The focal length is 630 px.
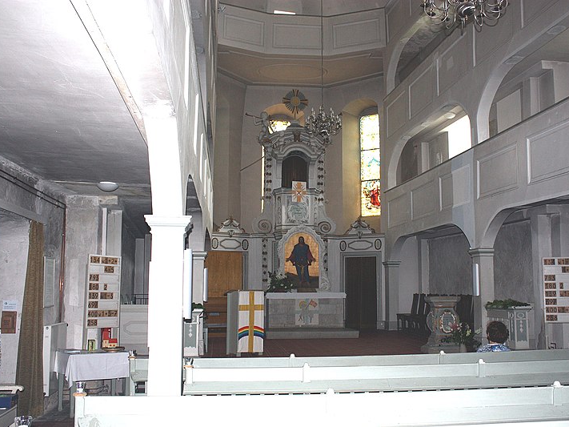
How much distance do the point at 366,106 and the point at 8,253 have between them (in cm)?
1634

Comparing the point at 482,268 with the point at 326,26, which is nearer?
the point at 482,268

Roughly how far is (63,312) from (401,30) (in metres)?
11.9

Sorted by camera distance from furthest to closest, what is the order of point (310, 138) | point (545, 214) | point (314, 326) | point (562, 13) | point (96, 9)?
point (310, 138) → point (314, 326) → point (545, 214) → point (562, 13) → point (96, 9)

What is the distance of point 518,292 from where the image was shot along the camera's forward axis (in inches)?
553

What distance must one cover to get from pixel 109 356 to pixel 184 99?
14.5ft

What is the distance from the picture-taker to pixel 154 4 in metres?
3.05

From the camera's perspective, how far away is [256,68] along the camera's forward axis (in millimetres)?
21337

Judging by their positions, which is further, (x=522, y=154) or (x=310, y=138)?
(x=310, y=138)

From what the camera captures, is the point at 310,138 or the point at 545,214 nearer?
the point at 545,214

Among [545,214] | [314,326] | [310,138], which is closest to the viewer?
[545,214]

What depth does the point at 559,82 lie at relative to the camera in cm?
1241

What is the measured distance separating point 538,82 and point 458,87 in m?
1.60

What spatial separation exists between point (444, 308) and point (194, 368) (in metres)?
8.68

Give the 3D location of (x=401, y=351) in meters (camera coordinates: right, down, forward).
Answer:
(2.48, 2.92, 13.37)

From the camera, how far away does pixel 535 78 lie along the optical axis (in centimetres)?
1309

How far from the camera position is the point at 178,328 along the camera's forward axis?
507cm

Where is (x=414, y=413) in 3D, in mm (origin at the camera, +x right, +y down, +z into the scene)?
(853, 1316, 4143)

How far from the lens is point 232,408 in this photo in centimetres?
394

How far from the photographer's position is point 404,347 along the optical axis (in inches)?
559

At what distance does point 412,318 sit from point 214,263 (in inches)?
242

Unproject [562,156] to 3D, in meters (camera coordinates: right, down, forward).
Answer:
(4.20, -0.86, 9.48)

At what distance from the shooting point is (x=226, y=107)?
22329 millimetres
